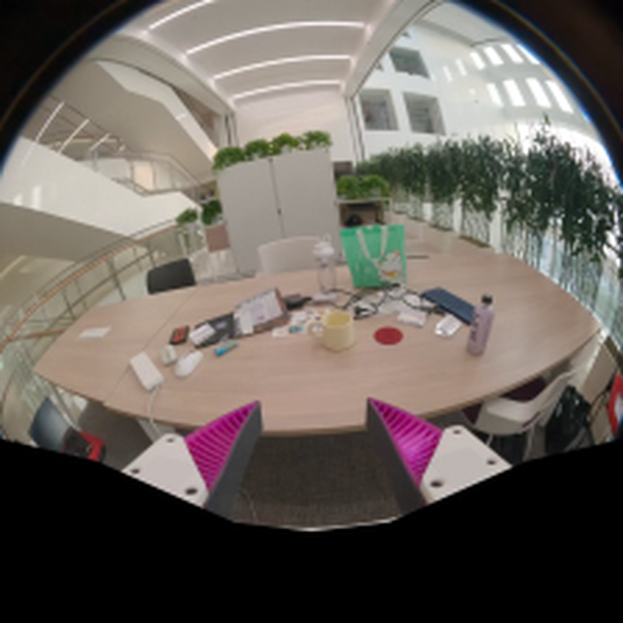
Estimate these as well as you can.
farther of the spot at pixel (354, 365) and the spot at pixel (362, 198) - The spot at pixel (362, 198).
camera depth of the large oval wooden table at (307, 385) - 594 millimeters.
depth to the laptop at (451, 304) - 812 millimeters.
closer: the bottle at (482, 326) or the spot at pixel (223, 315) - The bottle at (482, 326).
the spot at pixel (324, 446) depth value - 1513 millimeters.
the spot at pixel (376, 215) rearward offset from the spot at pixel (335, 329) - 2672 millimeters.
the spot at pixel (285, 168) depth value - 2800 millimeters.
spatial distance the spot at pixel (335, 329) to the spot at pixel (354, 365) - 113 millimeters.
